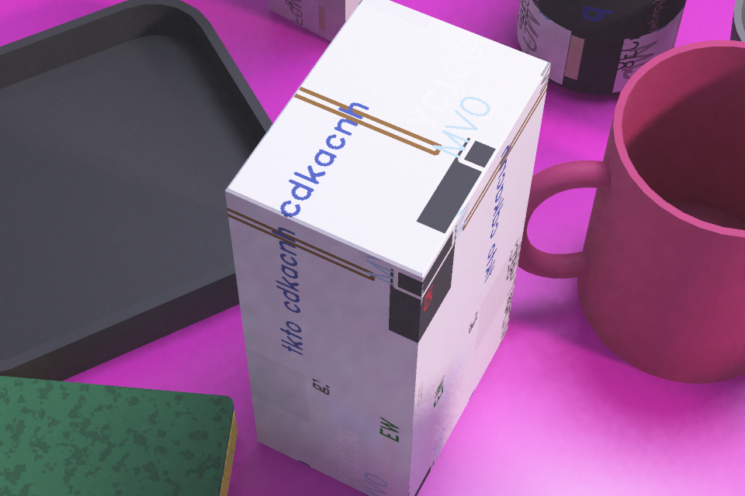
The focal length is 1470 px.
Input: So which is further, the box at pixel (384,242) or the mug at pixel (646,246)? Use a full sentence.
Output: Of the box at pixel (384,242) and the mug at pixel (646,246), the more remote from the camera is the mug.
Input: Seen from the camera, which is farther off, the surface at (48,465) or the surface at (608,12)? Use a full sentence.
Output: Out of the surface at (48,465) and the surface at (608,12), the one further from the camera is the surface at (608,12).
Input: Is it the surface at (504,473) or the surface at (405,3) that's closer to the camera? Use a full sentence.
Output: Weighing the surface at (504,473) against the surface at (405,3) for camera distance, the nearer is the surface at (504,473).
